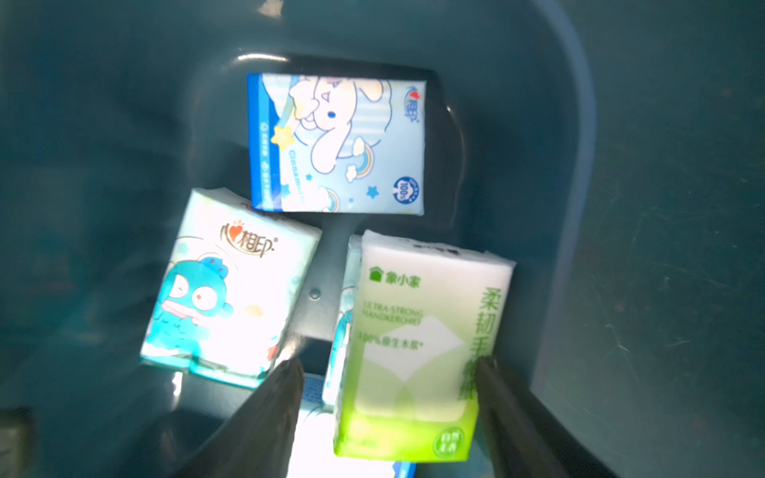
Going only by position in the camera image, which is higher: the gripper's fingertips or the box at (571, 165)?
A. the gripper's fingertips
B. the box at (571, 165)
B
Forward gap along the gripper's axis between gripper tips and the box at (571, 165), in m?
0.022 m
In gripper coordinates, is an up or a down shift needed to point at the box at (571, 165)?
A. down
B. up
B
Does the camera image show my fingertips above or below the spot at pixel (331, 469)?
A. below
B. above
B
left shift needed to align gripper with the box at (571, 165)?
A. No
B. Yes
A
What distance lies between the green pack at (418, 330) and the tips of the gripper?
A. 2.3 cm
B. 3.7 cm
A
